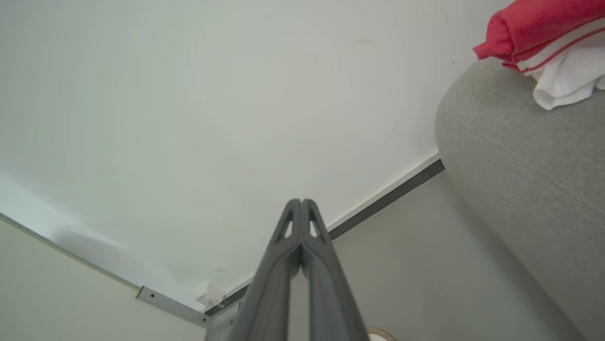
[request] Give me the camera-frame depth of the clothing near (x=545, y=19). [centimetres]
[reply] 17.2 centimetres
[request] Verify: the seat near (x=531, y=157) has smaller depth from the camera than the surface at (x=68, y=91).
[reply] Yes
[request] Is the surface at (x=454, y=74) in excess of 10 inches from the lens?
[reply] Yes
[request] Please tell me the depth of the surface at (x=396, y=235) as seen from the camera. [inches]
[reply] 24.8 inches
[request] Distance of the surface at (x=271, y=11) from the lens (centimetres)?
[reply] 48.3 centimetres
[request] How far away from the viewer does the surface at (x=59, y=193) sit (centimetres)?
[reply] 71.2 centimetres
